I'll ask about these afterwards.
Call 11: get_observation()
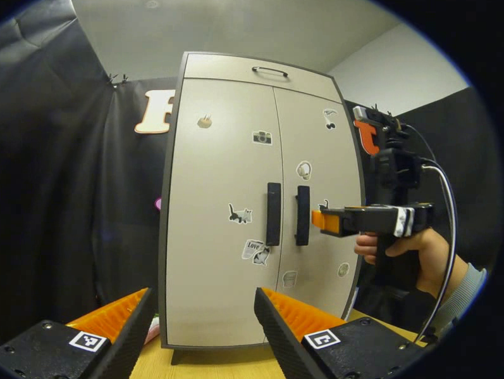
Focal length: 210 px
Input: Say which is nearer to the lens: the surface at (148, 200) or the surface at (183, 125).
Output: Pretty sure it's the surface at (183, 125).
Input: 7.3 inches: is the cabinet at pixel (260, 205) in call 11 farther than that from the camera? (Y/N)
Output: Y
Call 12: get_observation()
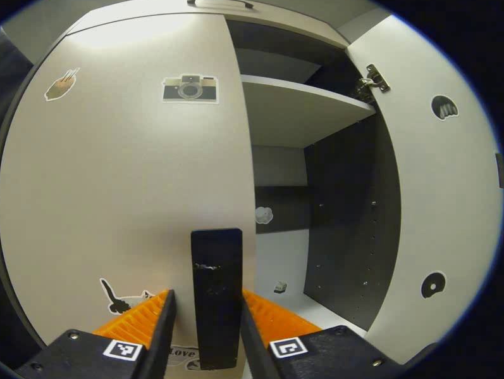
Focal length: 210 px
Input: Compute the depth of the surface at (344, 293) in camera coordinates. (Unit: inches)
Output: Approximately 13.2 inches.
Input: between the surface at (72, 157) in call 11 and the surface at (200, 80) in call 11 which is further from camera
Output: The surface at (72, 157) in call 11 is more distant.
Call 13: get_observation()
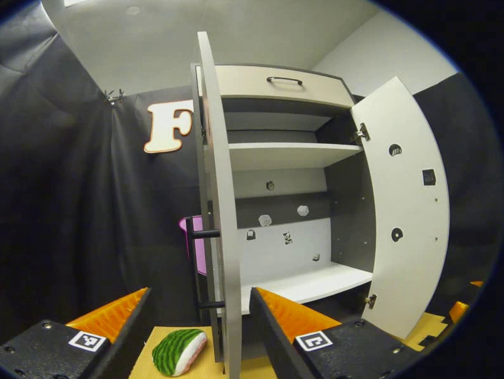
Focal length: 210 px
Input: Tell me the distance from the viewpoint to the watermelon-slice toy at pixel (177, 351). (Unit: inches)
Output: Maybe 16.0 inches.
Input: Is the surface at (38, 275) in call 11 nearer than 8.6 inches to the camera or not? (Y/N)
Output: N
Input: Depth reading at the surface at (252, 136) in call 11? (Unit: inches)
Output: About 17.4 inches.
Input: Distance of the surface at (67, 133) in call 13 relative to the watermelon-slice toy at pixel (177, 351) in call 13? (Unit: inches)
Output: They're about 34.7 inches apart.
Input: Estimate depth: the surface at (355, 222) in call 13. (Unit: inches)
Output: I'd say 24.7 inches.
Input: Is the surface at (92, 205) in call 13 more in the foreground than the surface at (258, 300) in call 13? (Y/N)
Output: N
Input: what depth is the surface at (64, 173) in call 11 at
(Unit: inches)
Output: Approximately 18.5 inches.
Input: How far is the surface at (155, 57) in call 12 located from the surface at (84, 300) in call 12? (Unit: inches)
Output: Estimated: 10.0 inches.
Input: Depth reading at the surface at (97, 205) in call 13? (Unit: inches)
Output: 22.9 inches, roughly.
